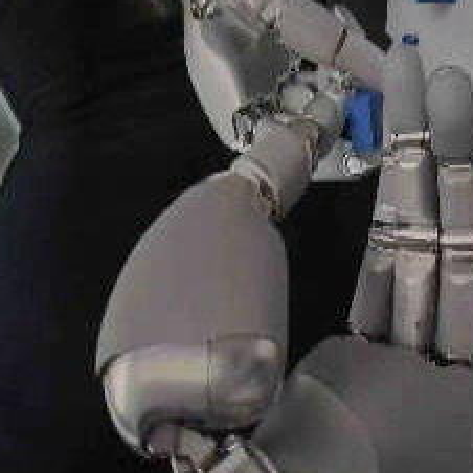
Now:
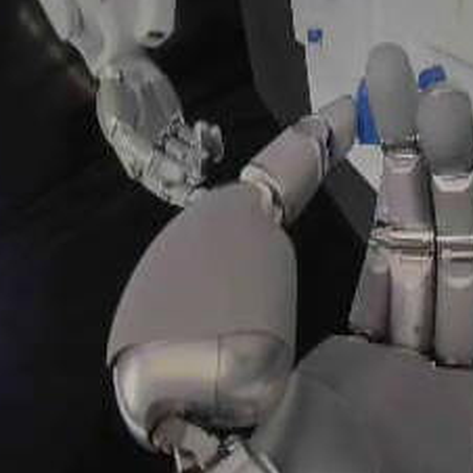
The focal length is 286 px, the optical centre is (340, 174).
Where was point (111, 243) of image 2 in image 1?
[160, 163]
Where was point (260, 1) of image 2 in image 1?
out of view
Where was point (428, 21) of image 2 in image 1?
out of view
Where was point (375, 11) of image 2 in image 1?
out of view
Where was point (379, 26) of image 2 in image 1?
out of view
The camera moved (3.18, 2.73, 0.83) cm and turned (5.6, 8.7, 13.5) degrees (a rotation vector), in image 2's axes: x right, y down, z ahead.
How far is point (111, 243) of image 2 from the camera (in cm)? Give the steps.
In image 1: (160, 163)
Lens distortion: too large to triangulate
Depth by eye ≈ 77.9 cm
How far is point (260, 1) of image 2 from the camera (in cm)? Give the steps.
In image 1: out of view, so can't triangulate
Depth by eye ≈ 48.1 cm
